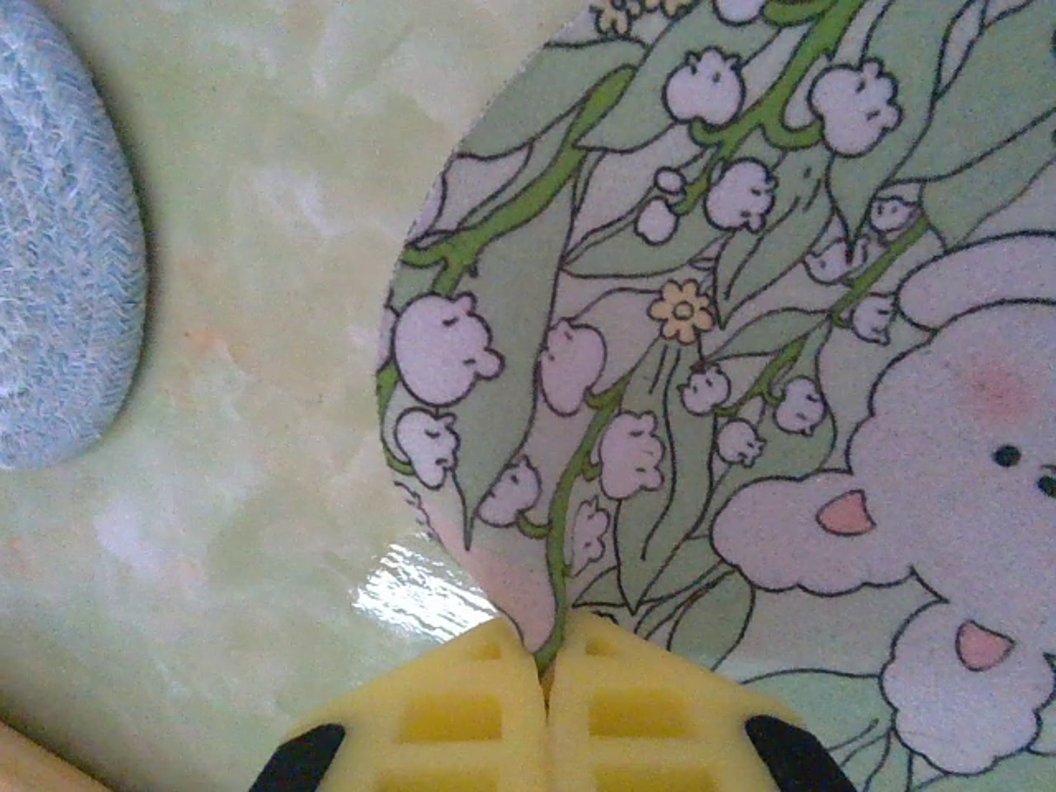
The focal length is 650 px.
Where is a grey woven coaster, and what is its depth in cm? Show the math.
Position in the image: (71, 231)
Edges: (73, 53), (73, 454)
Size in the image = 454 - 53 = 401 px
True size ≈ 7.8 cm
Distance from the camera = focal length × true size / size in the image = 650 × 7.8 / 401 = 12.6 cm
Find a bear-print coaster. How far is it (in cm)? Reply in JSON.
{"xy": [716, 372], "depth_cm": 7.9}
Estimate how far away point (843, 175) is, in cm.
7.2
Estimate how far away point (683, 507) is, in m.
0.083
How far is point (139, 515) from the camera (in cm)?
14.0
